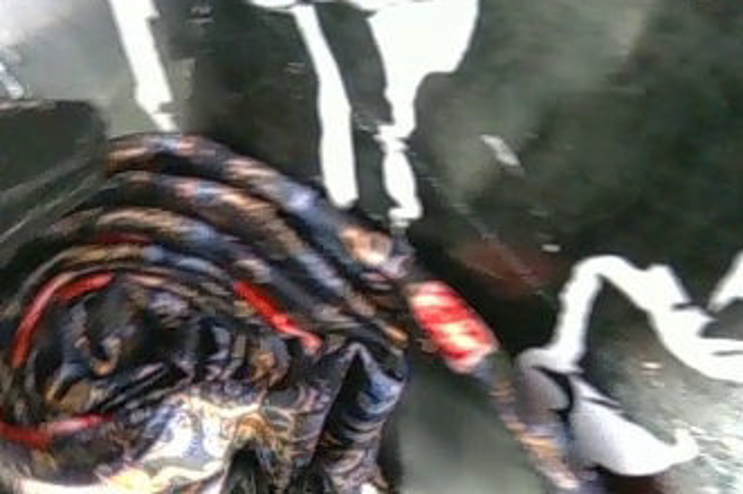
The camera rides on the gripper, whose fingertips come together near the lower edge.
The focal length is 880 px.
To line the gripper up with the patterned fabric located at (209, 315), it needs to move 12 millimetres left.
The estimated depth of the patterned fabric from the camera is 138 millimetres.
